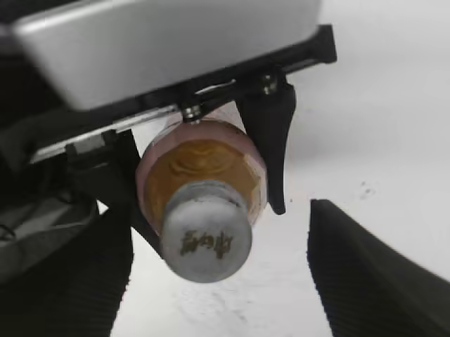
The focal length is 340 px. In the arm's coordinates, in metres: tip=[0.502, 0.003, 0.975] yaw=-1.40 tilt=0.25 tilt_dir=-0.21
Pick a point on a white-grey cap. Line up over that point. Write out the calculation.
White-grey cap: at (205, 232)
Going straight down, the gripper lands at: (223, 227)
Offset right in the image: about -0.007 m
Offset up in the image: about 0.005 m
Image right, in the arm's axes = (cos(yaw), sin(yaw)) = (cos(-1.40), sin(-1.40)) = (0.170, -0.985)
Image up, in the arm's axes = (-sin(yaw), cos(yaw)) = (0.985, 0.170)
Move = offset right * image right + offset up * image up = -0.007 * (0.170, -0.985) + 0.005 * (0.985, 0.170) = (0.004, 0.008) m
Goal = tip + move = (0.502, 0.003) + (0.004, 0.008) = (0.506, 0.011) m
Distance to move = sqrt(0.004^2 + 0.008^2) = 0.009 m
Lined up before the move (within 0.02 m)? 0.009 < 0.02, so yes
